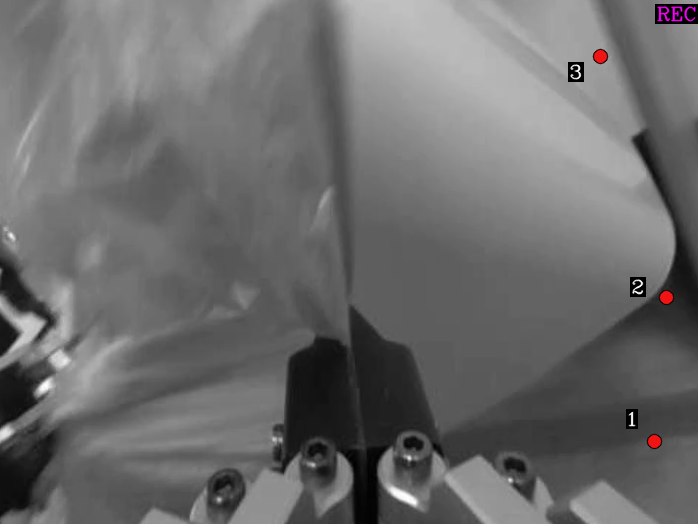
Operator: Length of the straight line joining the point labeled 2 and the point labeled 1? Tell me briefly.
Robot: It comes to 11.5 centimetres.
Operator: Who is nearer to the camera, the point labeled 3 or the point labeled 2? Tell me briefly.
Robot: Closer: the point labeled 3
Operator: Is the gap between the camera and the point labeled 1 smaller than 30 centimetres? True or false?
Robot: False.
